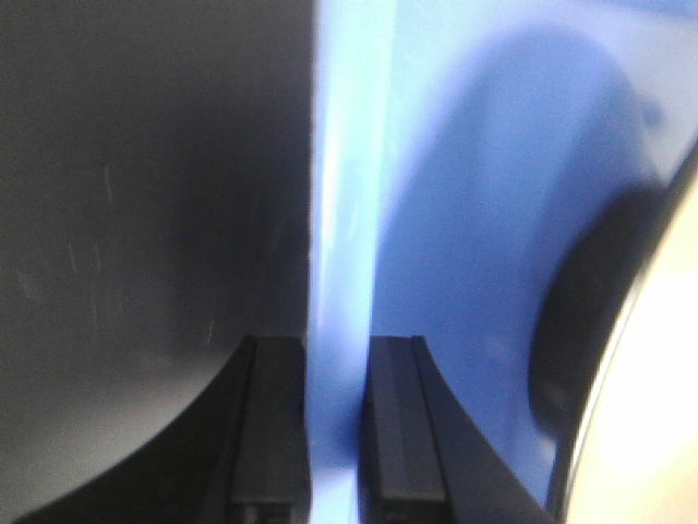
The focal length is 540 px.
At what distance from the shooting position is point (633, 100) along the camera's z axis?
17.5 centimetres

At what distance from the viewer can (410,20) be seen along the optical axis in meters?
0.165

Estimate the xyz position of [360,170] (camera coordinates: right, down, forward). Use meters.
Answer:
(0.004, -0.012, 0.091)

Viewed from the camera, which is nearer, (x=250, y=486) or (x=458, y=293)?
(x=250, y=486)

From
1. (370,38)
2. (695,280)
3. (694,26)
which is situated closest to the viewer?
(370,38)

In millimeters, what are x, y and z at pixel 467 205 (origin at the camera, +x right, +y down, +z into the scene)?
(41, -11, 169)

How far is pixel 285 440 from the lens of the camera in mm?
77

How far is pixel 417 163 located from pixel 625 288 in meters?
0.072

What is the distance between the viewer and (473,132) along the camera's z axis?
16.4 cm

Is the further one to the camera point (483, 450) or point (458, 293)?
point (458, 293)

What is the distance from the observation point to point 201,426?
0.076 m

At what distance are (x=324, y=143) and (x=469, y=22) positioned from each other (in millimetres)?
60

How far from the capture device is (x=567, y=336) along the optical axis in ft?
0.562

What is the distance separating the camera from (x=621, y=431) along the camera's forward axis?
16.3 centimetres

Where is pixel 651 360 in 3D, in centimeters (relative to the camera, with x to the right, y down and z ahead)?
(9.4, 3.6, 16.2)

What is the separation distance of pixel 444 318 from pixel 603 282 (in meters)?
0.050

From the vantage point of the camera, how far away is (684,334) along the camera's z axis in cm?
16.2

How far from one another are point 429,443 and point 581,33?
0.482 ft

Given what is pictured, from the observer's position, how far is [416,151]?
16.1 cm

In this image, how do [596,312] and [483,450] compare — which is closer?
[483,450]

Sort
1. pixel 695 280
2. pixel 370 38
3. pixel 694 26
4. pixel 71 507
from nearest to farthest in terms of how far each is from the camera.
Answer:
pixel 71 507, pixel 370 38, pixel 695 280, pixel 694 26

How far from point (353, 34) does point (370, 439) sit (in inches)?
3.18
